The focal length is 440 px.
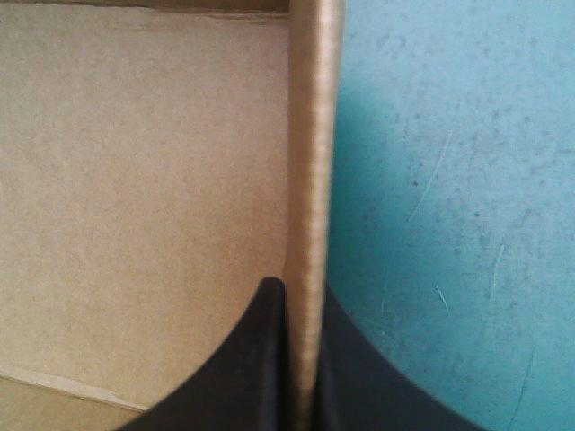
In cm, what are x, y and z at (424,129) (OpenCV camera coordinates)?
(6.8, -3.2, 21.9)

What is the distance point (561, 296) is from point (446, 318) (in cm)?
5.1

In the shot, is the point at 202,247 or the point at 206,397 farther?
the point at 202,247

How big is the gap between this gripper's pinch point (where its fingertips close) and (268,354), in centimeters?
4.1

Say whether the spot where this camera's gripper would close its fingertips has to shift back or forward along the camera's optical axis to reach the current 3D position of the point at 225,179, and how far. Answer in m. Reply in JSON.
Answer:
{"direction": "forward", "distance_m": 0.066}

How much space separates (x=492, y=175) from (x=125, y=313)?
0.600ft

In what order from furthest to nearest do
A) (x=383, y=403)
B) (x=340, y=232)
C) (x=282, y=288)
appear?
(x=340, y=232)
(x=282, y=288)
(x=383, y=403)

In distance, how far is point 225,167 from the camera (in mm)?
188

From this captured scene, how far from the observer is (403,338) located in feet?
0.725

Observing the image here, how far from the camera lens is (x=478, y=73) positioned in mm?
213

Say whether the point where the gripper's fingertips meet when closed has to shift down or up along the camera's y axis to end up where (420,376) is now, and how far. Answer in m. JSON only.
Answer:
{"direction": "down", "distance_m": 0.057}

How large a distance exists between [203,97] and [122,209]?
6.2 cm

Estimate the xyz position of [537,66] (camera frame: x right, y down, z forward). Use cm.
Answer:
(11.6, -5.9, 20.6)

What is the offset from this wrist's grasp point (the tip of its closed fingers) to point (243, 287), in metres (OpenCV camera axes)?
(-0.020, 0.009, 0.072)

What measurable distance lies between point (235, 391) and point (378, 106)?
18.1cm

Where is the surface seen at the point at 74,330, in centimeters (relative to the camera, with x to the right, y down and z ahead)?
(-10.0, 6.4, 21.2)

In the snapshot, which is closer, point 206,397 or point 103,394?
point 206,397

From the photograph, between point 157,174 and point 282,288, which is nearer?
point 282,288

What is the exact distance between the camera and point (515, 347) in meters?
0.208

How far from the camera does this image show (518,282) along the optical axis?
20.8 centimetres

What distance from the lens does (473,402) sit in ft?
0.699

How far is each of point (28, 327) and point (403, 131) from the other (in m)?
0.206

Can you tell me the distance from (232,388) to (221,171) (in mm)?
126

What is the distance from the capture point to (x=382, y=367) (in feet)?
0.256

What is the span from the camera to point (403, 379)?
0.075 m

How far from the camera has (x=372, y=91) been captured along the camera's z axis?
0.740 ft

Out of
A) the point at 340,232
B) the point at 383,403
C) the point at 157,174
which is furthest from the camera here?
the point at 340,232
